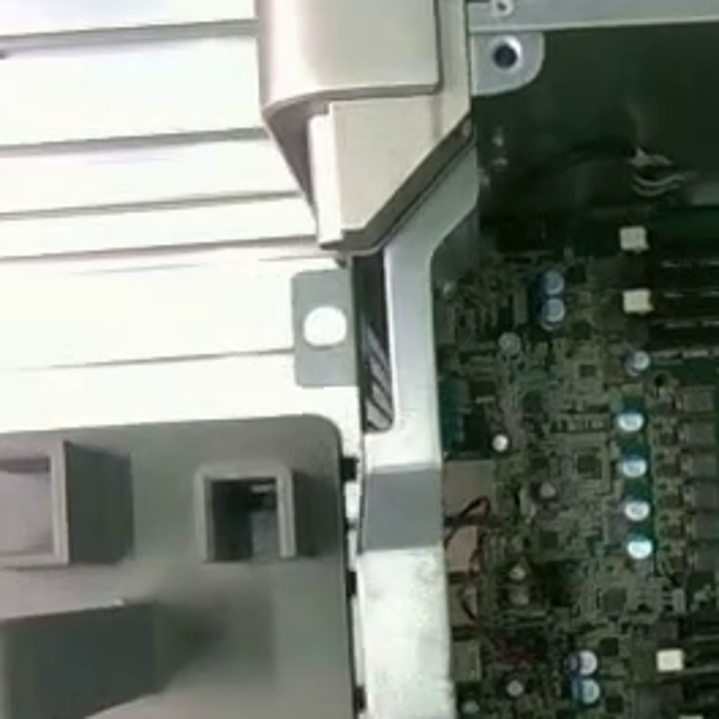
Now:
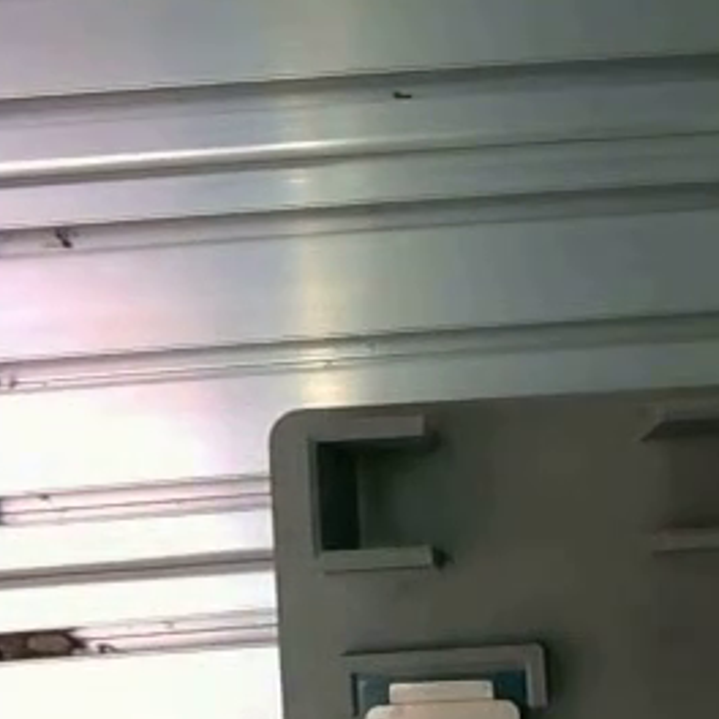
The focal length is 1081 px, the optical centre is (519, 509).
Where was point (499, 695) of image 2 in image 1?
out of view
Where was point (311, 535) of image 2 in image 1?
out of view
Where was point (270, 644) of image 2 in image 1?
out of view
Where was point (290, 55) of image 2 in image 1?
out of view
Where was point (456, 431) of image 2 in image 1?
out of view
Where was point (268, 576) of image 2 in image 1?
out of view
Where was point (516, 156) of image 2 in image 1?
out of view
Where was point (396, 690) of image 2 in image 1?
out of view
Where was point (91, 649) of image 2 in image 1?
out of view
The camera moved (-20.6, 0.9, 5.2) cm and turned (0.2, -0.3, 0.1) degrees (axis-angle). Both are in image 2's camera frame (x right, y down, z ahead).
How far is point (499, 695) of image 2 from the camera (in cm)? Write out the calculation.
In image 1: out of view, so can't triangulate
Depth by eye ≈ 29.8 cm
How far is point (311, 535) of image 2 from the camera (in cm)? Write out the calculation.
In image 1: out of view, so can't triangulate
Depth by eye ≈ 27.1 cm
